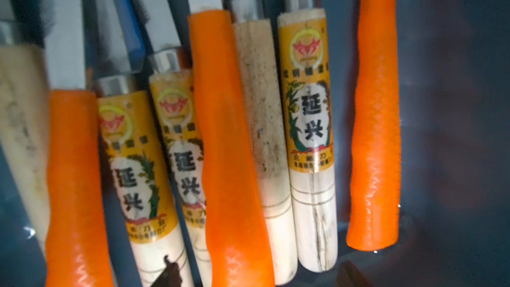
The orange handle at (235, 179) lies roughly 35mm from the fingertips.
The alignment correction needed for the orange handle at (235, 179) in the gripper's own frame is 9mm left and 31mm up.
